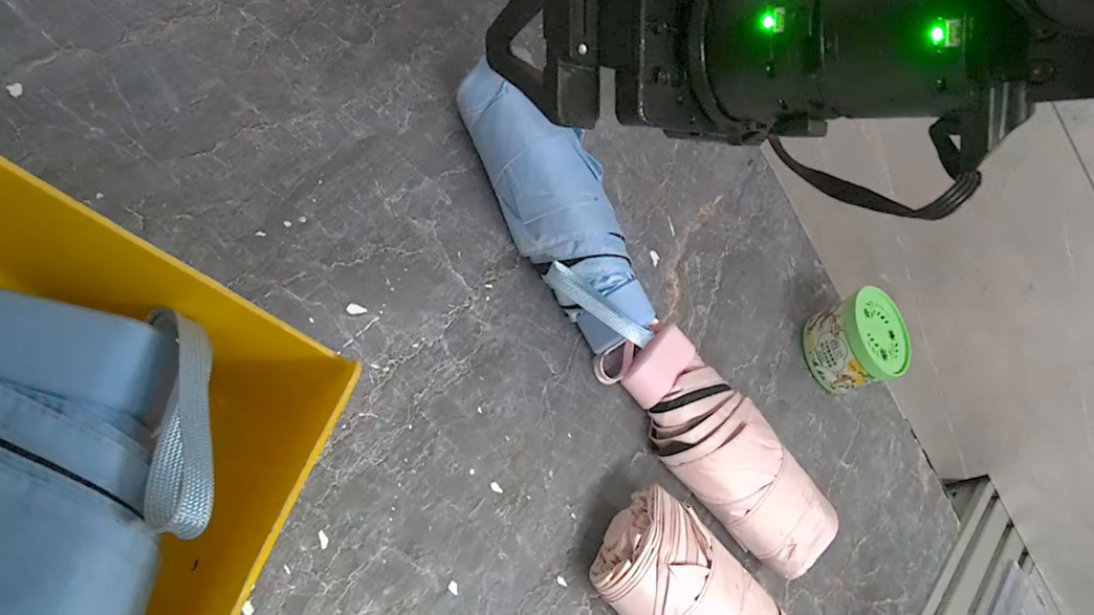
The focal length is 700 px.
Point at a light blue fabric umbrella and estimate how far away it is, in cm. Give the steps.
Pixel: (545, 176)
Edges: (505, 219), (602, 178)
Apparent size = √((602 − 505)² + (219 − 178)²) = 105 px
True size ≈ 5.7 cm
Depth = focal length × true size / apparent size = 700 × 5.7 / 105 = 38.0 cm
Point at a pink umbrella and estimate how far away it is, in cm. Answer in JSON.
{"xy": [671, 577], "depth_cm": 35.1}
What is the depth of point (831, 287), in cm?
60.3
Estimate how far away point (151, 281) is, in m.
0.186
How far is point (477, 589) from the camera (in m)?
0.336
